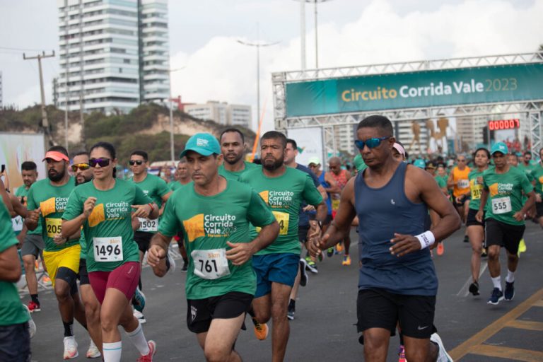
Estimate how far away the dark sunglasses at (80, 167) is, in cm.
782.0
